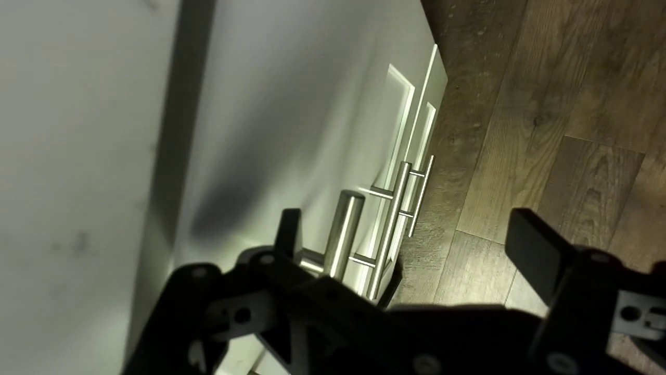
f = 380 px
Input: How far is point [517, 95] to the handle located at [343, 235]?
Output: 832 mm
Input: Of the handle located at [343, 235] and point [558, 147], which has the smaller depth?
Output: The handle located at [343, 235]
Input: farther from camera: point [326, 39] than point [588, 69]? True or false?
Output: False
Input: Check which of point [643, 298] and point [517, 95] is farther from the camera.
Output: Point [517, 95]
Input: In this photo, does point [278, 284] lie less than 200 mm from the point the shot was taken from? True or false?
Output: True
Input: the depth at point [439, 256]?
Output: 960 mm
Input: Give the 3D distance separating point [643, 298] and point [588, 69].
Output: 882 mm
